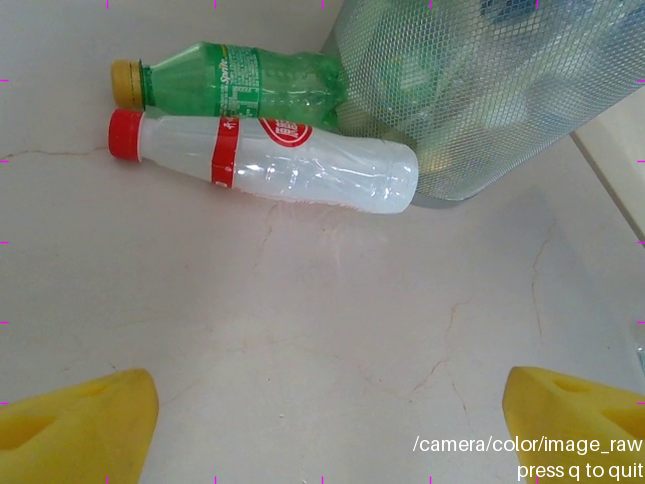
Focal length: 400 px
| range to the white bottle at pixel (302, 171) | 25.8 centimeters |
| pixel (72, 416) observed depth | 6.9 centimeters |
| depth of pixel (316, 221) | 30.3 centimeters |
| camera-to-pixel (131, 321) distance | 21.2 centimeters |
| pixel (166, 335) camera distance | 21.6 centimeters |
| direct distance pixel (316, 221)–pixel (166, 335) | 13.6 centimeters |
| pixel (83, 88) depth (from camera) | 26.6 centimeters |
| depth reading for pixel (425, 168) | 32.6 centimeters |
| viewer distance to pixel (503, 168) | 32.9 centimeters |
